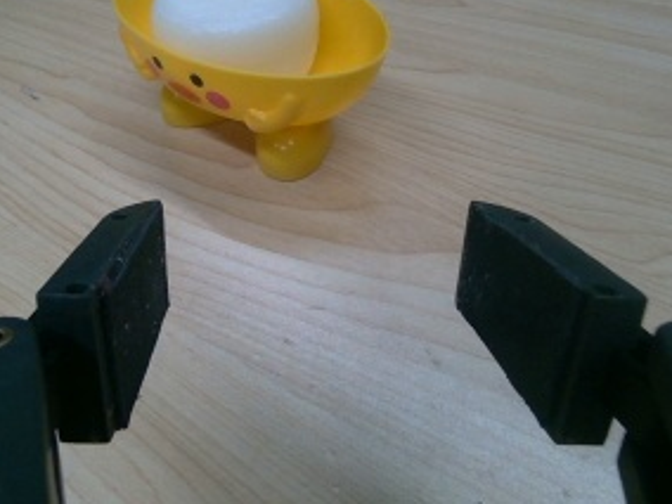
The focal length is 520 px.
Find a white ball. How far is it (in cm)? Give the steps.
Pixel: (235, 5)
Edges: (156, 1), (318, 22)
Apparent size = √((318 - 156)² + (22 - 1)²) = 163 px
Actual size ≈ 6.2 cm
Depth = focal length · actual size / apparent size = 520 · 6.2 / 163 = 19.8 cm
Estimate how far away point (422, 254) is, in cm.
18.8
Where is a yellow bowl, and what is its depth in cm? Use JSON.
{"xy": [280, 102], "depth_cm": 17.8}
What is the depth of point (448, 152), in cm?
21.9
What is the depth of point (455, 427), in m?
0.149
